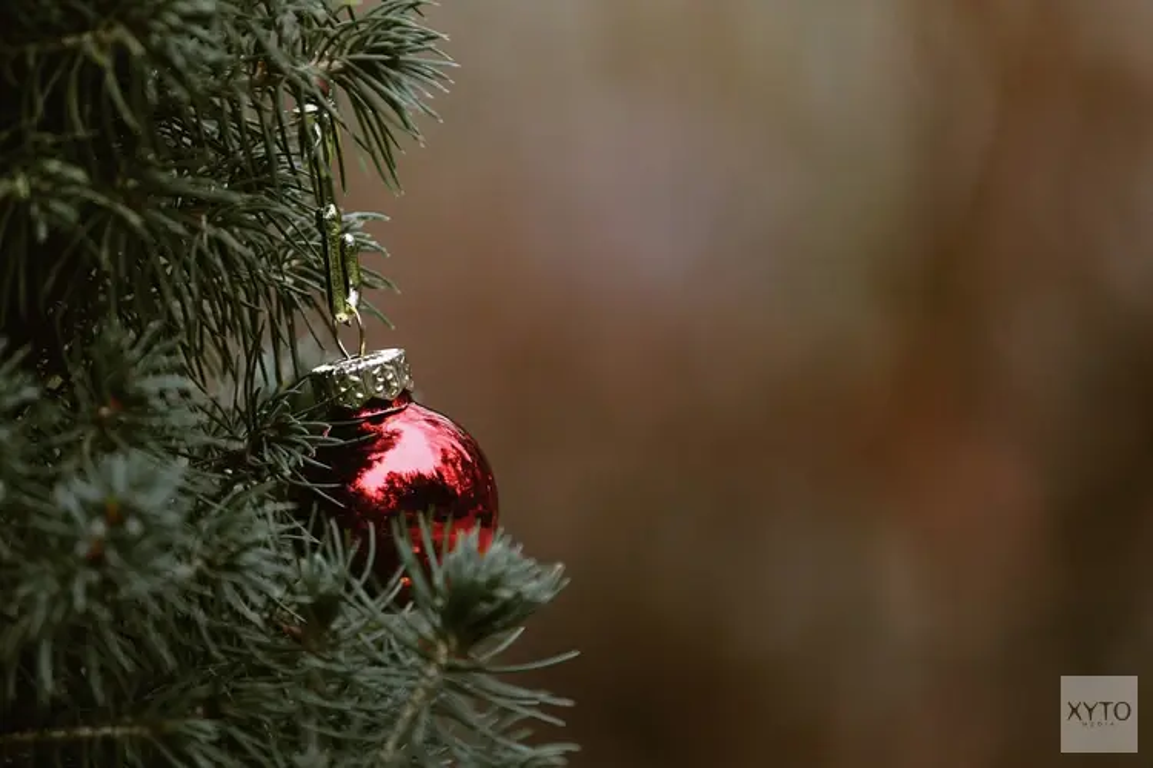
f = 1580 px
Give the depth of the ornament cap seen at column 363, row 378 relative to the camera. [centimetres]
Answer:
approximately 37.1 cm
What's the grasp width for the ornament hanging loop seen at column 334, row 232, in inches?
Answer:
approximately 0.3 in
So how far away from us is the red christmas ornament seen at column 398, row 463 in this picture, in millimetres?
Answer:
approximately 364 mm
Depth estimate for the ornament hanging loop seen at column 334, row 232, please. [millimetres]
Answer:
approximately 372 mm
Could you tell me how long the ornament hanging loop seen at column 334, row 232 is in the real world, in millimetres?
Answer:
approximately 60 mm
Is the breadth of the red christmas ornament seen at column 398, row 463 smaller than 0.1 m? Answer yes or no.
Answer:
yes
